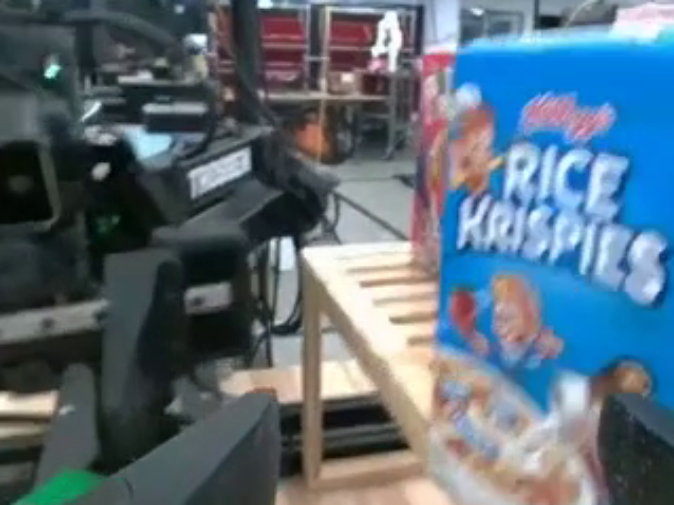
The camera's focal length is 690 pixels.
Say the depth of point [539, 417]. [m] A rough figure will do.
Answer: Approximately 0.15 meters.
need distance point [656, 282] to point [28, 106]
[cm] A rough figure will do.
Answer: Around 26 centimeters.
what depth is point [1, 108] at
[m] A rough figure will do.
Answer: I'd say 0.29 meters.
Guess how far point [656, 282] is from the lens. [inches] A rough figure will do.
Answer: Depth: 5 inches.
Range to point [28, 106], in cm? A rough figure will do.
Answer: It's roughly 29 centimeters from the lens.
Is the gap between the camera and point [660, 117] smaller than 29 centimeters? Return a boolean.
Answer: true
